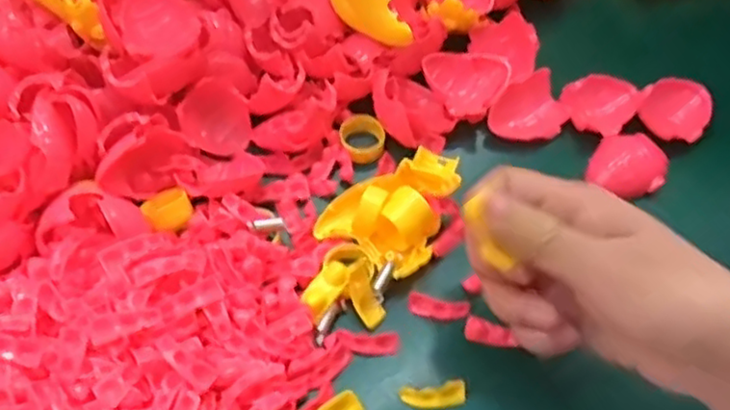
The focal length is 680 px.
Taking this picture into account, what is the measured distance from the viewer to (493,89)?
0.396 m

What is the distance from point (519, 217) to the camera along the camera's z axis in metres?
0.261

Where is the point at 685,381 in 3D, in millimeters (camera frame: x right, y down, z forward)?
(125, 69, 267)

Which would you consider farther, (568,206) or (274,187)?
(274,187)

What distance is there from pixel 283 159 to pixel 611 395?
0.664 ft

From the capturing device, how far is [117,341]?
0.290 meters

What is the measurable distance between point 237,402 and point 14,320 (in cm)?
10.2

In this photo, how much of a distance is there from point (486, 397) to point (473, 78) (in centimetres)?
18.4

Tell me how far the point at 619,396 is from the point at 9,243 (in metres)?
0.289

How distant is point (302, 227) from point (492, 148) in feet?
0.402

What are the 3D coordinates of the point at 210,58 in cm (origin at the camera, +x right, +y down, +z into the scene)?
(-8.3, -7.9, 36.6)

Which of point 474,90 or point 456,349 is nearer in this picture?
point 456,349

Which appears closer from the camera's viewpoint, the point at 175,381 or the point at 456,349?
the point at 175,381

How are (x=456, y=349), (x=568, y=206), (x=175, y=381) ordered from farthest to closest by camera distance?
(x=456, y=349), (x=175, y=381), (x=568, y=206)

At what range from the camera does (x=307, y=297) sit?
1.065 feet

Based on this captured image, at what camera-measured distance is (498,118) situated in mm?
382

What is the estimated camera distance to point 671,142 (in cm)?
37.7

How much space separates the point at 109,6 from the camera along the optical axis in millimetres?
350

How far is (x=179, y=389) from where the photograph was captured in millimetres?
291

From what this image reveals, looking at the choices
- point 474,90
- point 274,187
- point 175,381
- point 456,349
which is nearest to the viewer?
point 175,381

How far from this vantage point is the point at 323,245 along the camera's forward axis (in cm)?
34.5

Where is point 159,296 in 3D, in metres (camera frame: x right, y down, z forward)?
(-0.093, 0.042, 0.308)

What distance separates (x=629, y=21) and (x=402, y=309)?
262 millimetres
